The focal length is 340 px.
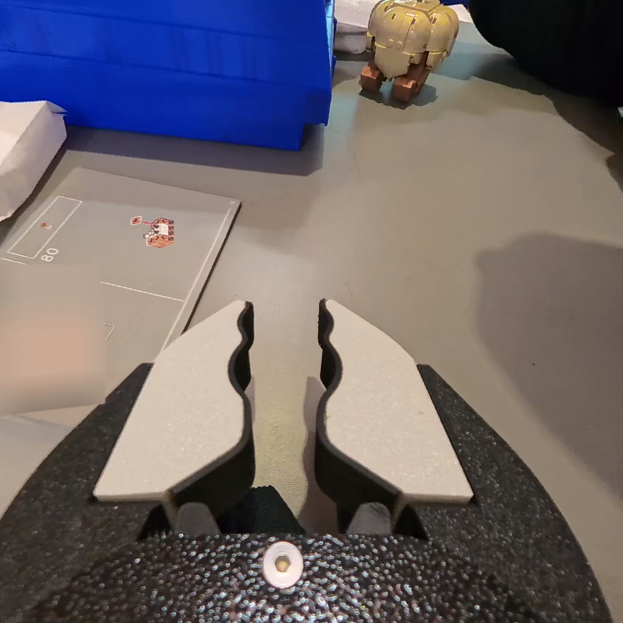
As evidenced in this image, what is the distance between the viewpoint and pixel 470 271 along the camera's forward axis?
240 mm

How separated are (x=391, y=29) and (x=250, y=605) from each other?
39.7 centimetres

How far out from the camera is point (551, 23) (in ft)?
1.182

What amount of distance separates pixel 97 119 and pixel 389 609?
1.151ft

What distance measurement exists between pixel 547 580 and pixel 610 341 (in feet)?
0.733

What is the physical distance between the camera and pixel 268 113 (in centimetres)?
26.5

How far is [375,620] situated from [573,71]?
0.507 m

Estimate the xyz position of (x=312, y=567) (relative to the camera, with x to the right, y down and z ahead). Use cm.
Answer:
(0.0, 3.7, 4.6)

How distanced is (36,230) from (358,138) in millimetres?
261

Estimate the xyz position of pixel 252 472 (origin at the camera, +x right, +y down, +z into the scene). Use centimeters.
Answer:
(-1.4, 3.7, 7.4)

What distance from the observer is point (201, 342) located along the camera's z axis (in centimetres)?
9.9

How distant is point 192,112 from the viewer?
265 mm

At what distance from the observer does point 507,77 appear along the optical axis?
0.417 metres

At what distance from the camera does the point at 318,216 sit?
0.252 metres

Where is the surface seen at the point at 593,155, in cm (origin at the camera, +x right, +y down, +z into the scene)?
(25.4, -13.9, 34.1)

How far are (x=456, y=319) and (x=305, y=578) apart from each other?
19.3 centimetres

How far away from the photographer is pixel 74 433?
0.068 m

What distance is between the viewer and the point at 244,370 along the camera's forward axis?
0.100m
